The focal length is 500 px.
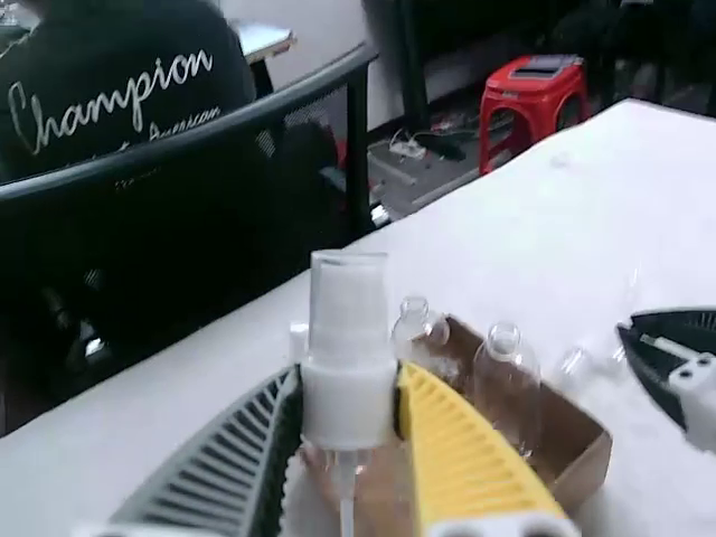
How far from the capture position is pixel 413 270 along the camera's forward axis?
547mm

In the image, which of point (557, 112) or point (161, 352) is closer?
point (161, 352)

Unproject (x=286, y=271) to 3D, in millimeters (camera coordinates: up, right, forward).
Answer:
(-4, -112, 786)

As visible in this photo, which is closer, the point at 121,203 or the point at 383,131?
the point at 121,203

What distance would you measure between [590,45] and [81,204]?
189.7 cm

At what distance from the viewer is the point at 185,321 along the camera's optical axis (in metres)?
0.740

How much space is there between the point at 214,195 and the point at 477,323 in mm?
361

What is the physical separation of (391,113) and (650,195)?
2.212m

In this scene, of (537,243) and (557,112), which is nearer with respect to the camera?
(537,243)

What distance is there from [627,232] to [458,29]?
7.020ft

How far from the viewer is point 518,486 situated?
8.4 centimetres

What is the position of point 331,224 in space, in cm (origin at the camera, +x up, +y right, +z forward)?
(7.2, -4.3, 80.8)

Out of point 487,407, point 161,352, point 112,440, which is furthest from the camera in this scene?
point 161,352

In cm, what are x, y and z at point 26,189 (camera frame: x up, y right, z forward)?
(7.9, -33.0, 50.4)

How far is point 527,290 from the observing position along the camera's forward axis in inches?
19.03

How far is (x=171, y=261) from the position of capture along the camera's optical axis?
2.195 feet

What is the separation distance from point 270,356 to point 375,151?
2.212 m

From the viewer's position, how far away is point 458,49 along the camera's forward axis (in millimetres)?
2440

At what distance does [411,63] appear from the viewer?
2.363 m

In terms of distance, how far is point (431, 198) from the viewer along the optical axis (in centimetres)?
211.4

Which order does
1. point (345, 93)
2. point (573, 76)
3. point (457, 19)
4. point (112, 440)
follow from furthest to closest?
point (457, 19) > point (573, 76) > point (345, 93) > point (112, 440)

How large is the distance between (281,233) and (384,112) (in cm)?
203.3

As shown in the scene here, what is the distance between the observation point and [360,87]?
639 mm
